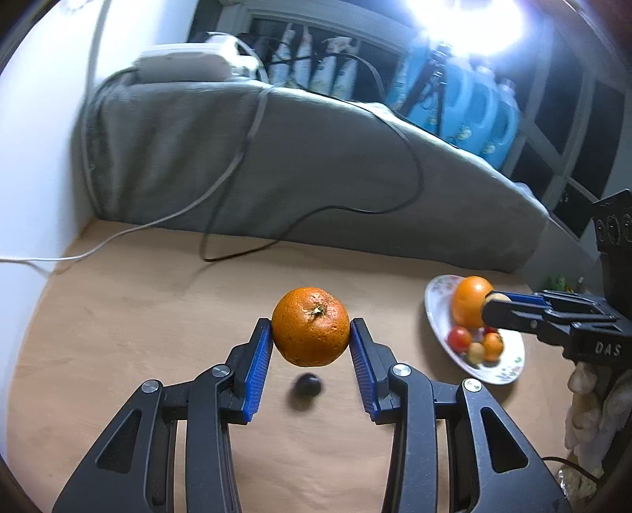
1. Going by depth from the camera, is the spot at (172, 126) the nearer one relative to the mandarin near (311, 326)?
no
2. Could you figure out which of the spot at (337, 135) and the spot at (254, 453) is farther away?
That would be the spot at (337, 135).
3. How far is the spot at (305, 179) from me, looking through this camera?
It's roughly 27.2 centimetres from the lens.
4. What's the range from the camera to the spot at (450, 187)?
About 29.1 centimetres from the camera.
